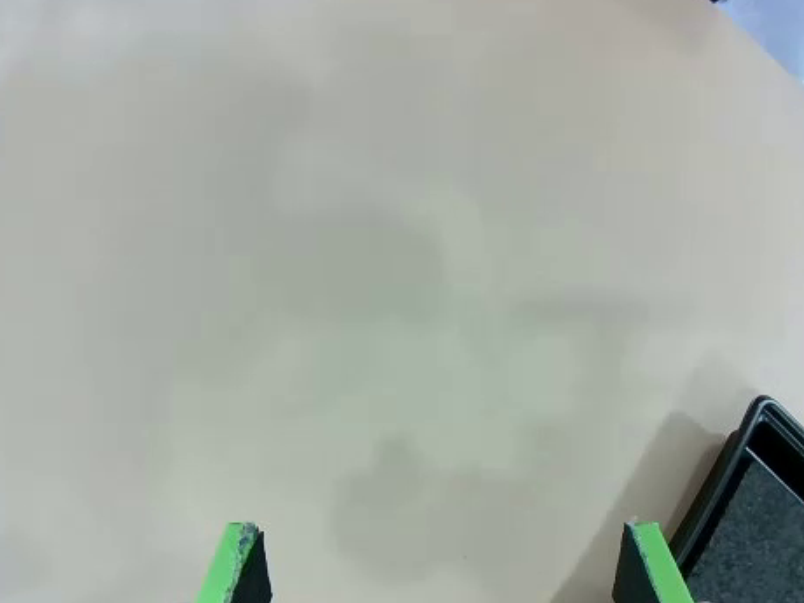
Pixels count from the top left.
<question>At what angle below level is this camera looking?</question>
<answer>about 75 degrees</answer>
